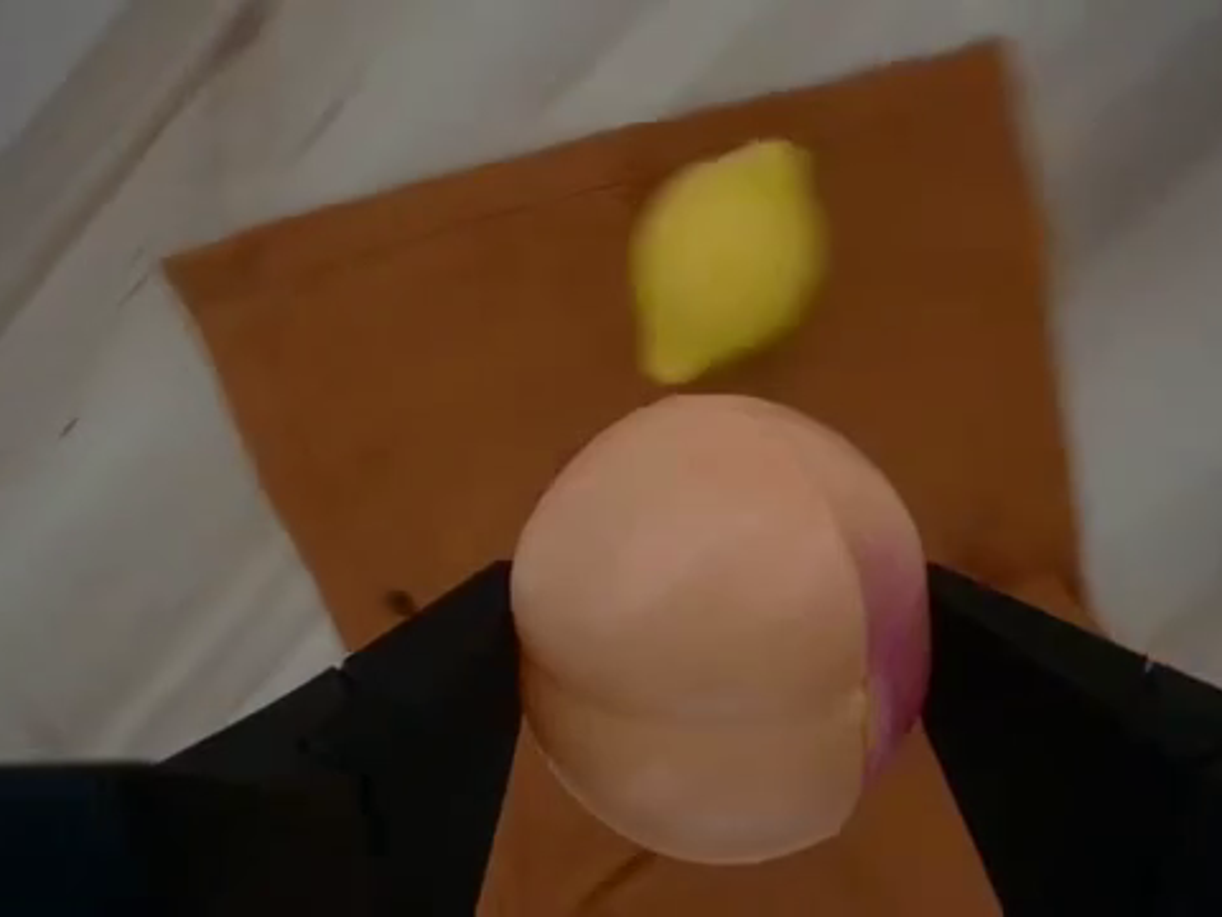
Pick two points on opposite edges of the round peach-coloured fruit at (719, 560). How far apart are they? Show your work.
Actual size: about 5.2 cm
Endpoints: (719, 396), (719, 864)
Apparent size = 864 - 396 = 468 px
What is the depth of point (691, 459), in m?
0.087
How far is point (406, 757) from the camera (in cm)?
6.6
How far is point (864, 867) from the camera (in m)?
0.273
